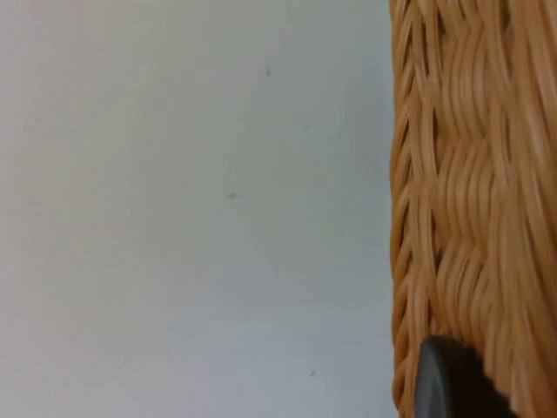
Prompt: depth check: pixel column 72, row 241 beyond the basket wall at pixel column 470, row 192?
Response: yep

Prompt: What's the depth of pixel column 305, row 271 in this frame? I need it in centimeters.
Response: 32.0 centimeters

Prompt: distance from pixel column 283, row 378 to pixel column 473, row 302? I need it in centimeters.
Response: 21.3 centimeters

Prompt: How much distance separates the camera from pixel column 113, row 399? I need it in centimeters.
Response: 27.0 centimeters

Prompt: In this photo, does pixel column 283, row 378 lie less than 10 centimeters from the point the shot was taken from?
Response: nope

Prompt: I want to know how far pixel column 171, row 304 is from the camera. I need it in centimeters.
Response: 28.4 centimeters

